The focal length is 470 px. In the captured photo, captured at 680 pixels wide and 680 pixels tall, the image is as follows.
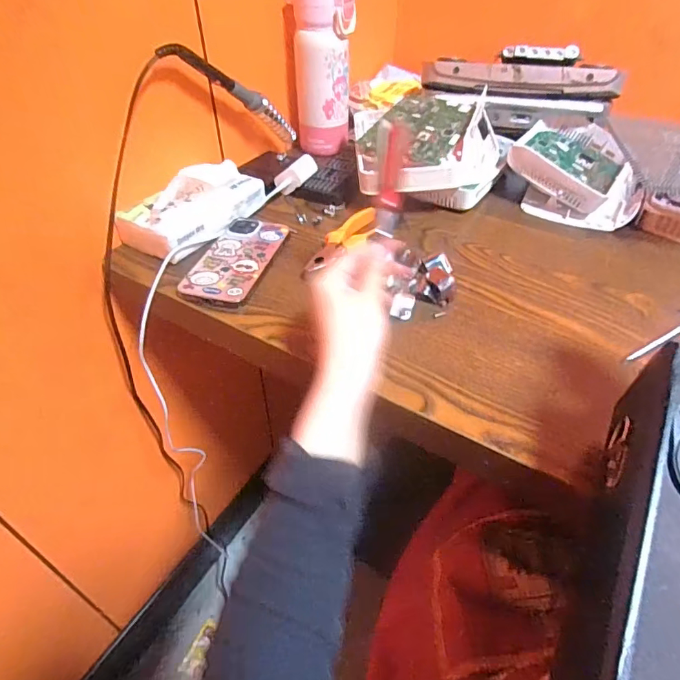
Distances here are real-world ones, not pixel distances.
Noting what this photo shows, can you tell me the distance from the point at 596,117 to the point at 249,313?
55.3cm

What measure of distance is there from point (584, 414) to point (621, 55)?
640 millimetres

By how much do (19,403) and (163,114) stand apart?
348 millimetres

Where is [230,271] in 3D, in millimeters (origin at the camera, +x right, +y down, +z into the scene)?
(-110, -68, 469)

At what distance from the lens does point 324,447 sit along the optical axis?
306 millimetres

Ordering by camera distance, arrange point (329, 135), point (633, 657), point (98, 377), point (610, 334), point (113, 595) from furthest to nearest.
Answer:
1. point (113, 595)
2. point (329, 135)
3. point (98, 377)
4. point (610, 334)
5. point (633, 657)

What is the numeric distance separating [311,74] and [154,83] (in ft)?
0.696

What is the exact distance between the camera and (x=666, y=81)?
0.684 metres

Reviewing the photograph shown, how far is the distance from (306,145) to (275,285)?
307 mm

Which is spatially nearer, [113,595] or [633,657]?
[633,657]

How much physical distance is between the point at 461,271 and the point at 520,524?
26.5 cm

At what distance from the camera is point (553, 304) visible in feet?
1.481

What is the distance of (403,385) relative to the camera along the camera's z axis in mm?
377

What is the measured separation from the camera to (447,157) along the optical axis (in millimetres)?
522

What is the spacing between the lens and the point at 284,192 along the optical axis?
59.2 cm

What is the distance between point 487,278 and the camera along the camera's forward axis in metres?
0.478

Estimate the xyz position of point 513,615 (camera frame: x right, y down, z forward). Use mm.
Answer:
(148, 235, 401)

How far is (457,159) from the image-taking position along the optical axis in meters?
0.521

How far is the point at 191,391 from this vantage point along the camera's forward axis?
667 mm

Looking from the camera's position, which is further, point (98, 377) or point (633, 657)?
point (98, 377)

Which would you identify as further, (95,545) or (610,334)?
(95,545)

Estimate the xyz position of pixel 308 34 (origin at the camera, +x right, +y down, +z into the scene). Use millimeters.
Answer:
(-40, -378, 581)

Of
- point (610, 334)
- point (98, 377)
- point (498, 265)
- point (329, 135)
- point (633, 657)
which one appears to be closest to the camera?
point (633, 657)
